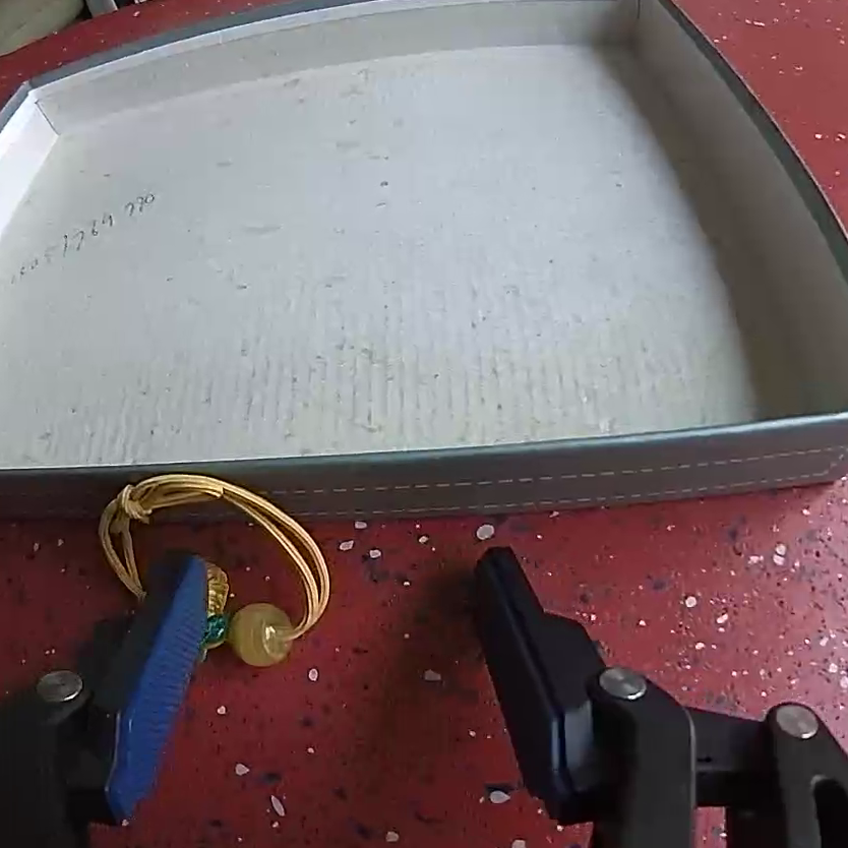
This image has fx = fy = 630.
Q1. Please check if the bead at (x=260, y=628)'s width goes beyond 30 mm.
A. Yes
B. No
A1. B

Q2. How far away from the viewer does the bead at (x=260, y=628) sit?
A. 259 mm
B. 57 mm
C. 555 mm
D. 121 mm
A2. D

